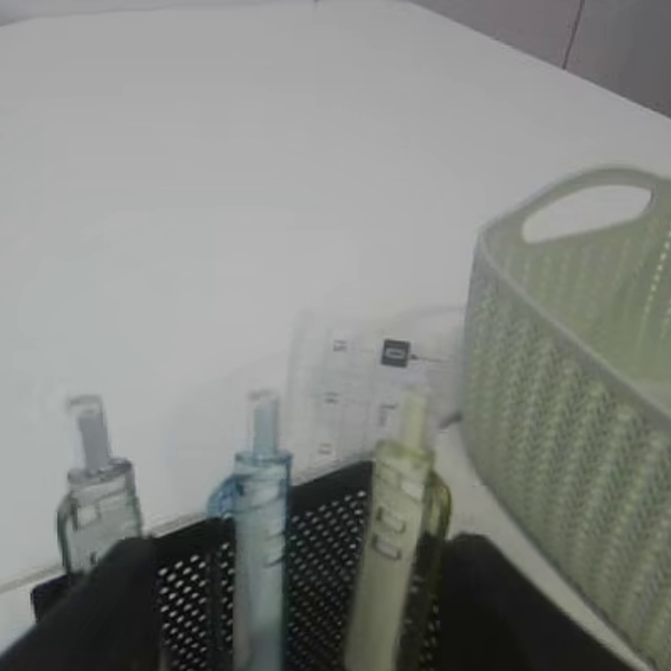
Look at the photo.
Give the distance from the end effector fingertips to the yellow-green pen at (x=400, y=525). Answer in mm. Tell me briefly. 33 millimeters from the fingertips.
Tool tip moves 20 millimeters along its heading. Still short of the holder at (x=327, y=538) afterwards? Yes
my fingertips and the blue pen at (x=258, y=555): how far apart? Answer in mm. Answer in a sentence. I'd put it at 33 millimeters.
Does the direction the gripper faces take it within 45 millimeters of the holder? Yes
